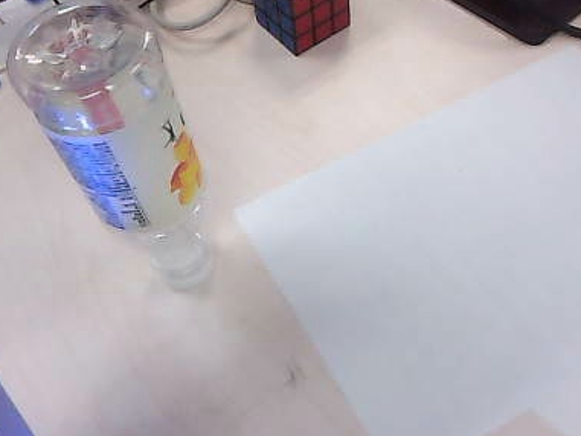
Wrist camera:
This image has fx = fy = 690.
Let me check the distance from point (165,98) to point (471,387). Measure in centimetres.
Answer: 24.0 cm.
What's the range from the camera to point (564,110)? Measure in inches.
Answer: 20.2 in.
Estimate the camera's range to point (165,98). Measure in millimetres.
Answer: 314 mm.
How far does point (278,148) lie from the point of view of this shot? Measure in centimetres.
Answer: 51.5 cm.
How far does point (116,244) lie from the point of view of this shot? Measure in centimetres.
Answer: 47.9 cm.
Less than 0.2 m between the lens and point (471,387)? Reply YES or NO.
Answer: NO.
